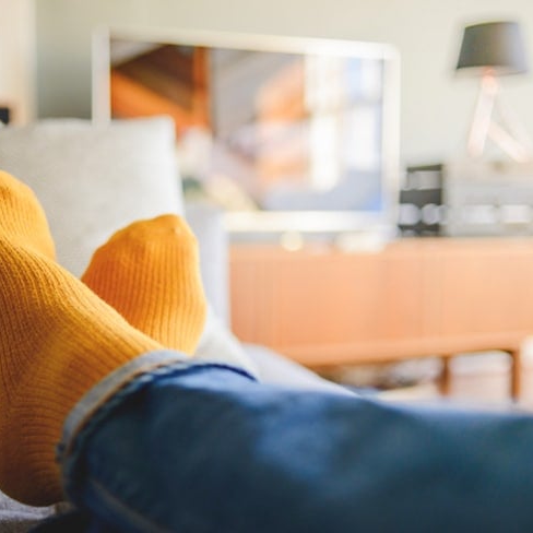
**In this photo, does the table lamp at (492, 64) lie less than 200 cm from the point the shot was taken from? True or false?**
false

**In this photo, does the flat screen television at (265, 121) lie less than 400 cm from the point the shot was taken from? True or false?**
true

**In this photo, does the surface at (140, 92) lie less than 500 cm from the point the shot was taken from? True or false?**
true

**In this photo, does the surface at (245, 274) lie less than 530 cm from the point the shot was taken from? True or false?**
true

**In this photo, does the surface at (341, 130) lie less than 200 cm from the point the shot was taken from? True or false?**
false

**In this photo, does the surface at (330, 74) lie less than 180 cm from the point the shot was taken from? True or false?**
false

